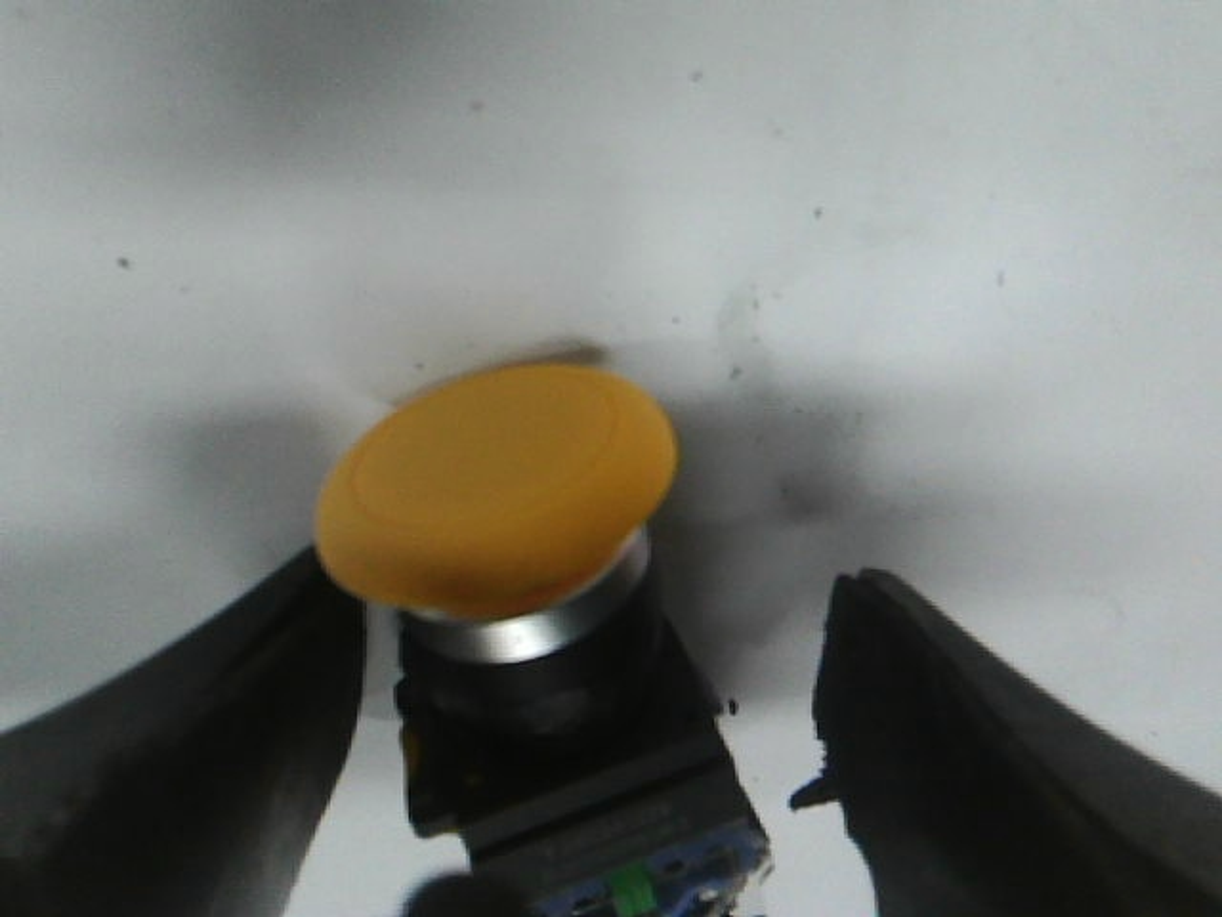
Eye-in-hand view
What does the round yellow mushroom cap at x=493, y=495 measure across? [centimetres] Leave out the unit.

3.9

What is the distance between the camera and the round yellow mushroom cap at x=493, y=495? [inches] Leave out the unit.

3.7

